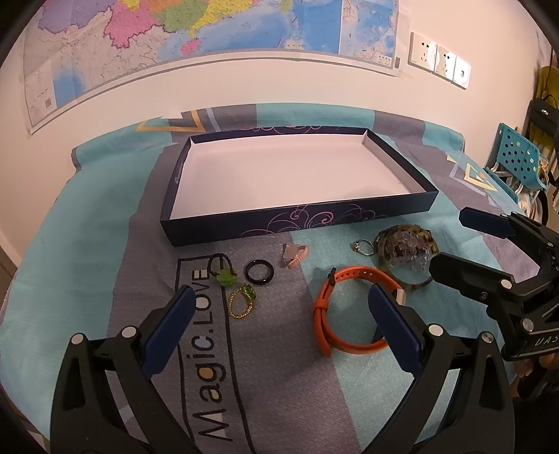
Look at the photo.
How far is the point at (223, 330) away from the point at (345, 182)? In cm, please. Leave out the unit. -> 21.3
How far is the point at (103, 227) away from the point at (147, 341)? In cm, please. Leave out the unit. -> 21.2
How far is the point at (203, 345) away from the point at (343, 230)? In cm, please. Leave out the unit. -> 15.7
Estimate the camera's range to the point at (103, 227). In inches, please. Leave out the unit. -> 7.4
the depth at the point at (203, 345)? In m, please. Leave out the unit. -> 0.121
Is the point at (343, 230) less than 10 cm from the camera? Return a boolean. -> false
